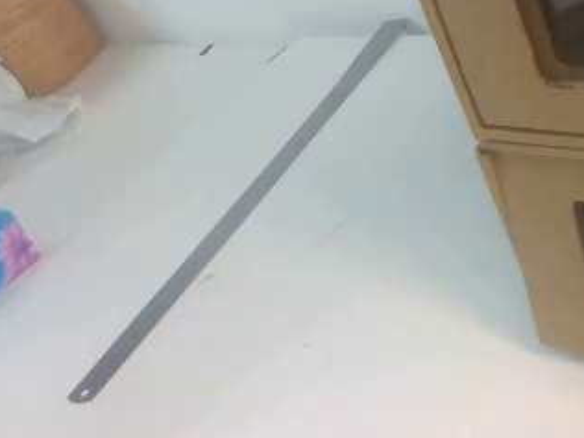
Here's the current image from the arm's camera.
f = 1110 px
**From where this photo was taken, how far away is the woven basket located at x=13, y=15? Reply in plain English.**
That's 151.9 centimetres.

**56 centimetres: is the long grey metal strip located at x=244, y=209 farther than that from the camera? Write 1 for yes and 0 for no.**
1

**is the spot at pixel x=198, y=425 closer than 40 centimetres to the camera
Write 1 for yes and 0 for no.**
0

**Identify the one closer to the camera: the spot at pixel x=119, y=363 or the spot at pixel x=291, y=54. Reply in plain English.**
The closer one is the spot at pixel x=119, y=363.

